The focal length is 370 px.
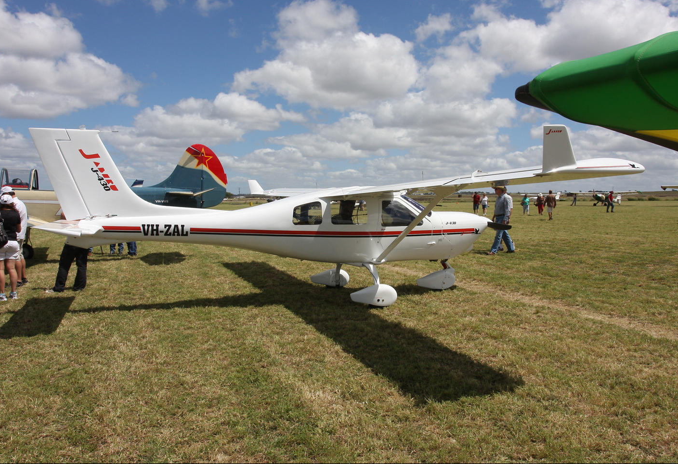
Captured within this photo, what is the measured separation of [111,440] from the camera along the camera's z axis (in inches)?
115

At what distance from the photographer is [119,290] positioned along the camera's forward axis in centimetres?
762

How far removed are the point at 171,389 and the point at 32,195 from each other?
505 inches

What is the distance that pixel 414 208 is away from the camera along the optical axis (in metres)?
7.10

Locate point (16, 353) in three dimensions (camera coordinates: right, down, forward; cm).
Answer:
(-390, 147, 451)

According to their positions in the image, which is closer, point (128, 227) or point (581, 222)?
point (128, 227)

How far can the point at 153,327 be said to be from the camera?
18.0 ft

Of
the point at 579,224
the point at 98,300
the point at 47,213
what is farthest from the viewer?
the point at 579,224

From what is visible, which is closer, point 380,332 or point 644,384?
point 644,384

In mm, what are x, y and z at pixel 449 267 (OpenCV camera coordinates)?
(2345, 758, 7820)

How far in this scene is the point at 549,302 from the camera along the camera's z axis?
22.0ft

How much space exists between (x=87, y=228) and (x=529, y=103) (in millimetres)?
5849

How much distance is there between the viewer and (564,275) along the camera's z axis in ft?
28.6

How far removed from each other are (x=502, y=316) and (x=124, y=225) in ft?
20.1

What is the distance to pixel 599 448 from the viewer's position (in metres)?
2.82

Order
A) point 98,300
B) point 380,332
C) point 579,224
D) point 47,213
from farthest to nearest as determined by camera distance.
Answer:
point 579,224
point 47,213
point 98,300
point 380,332

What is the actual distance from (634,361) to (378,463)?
11.7 feet

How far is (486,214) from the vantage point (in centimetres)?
3042

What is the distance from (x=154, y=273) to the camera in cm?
930

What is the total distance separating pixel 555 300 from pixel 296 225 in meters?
5.01

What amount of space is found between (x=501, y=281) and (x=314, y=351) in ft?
17.6

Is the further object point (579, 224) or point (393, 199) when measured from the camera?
point (579, 224)

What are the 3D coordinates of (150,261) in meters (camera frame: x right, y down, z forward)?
(-5.57, 0.89, 10.98)
